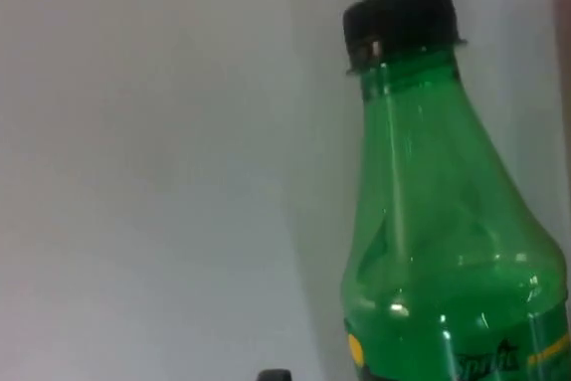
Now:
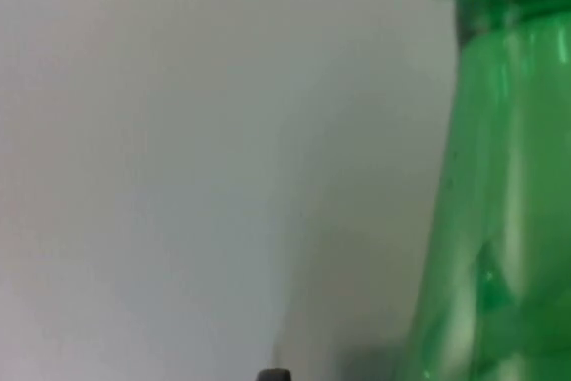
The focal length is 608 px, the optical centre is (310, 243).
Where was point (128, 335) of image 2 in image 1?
[167, 294]
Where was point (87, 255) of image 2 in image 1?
[137, 240]
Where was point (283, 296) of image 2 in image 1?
[270, 262]
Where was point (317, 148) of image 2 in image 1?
[288, 163]
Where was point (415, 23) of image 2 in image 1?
[346, 82]
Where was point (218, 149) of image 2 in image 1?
[223, 166]
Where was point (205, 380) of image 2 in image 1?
[219, 322]
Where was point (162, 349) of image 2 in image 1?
[190, 302]
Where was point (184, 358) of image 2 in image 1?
[205, 307]
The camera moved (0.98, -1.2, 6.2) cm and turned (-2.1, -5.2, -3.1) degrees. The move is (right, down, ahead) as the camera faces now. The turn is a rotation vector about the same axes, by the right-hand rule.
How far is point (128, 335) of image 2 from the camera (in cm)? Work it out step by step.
Same point in image 1: (167, 294)
Lens distortion: small
With the camera's turn undone = (167, 294) rotated by (2.1, 5.2, 3.1) degrees = (223, 265)
Shift in x = 223 − 128 = 95 px
Pixels from centre = 223 − 310 = -87 px
Depth = (focal length × move right − pixels from centre × move ahead) ÷ shift = (608 × 0.98 − (-87) × 6.2) ÷ 95 = (595.84 − (-539.4)) ÷ 95 = 1135.24 ÷ 95 = 11.9 cm
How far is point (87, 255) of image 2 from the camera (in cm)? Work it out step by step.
Same point in image 1: (137, 240)
Lens distortion: small
With the camera's turn undone = (137, 240) rotated by (2.1, 5.2, 3.1) degrees = (196, 210)
Shift in x = 196 − 87 = 109 px
Pixels from centre = 196 − 310 = -114 px
Depth = (focal length × move right − pixels from centre × move ahead) ÷ shift = (608 × 0.98 − (-114) × 6.2) ÷ 109 = (595.84 − (-706.8)) ÷ 109 = 1302.64 ÷ 109 = 12.0 cm
